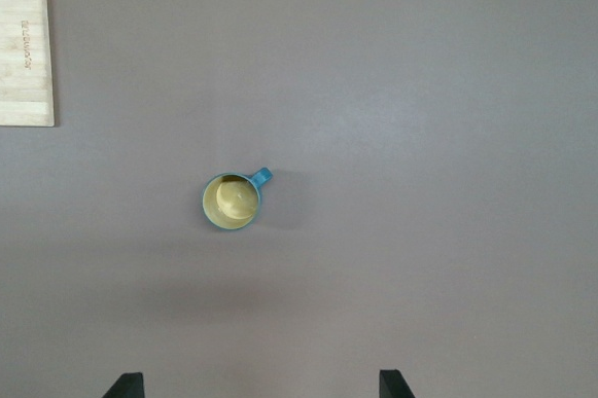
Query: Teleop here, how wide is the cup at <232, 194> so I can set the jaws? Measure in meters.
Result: 0.091 m
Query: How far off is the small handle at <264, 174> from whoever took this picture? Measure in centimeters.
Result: 60.3 cm
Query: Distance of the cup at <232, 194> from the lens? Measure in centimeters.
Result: 64.4 cm
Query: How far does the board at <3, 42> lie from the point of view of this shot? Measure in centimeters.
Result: 61.3 cm
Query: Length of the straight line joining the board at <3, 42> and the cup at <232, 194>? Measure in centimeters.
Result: 42.3 cm
